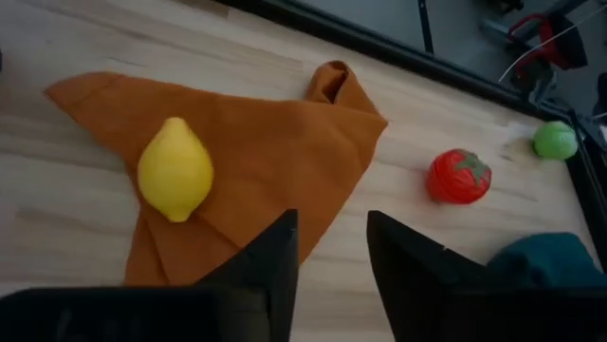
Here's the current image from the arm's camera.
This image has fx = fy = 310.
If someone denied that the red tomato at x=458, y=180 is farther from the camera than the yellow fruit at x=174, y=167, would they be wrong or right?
Wrong
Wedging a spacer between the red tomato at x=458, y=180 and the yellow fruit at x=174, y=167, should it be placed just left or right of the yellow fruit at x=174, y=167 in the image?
Right
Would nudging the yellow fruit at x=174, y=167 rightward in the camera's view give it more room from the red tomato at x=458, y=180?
No
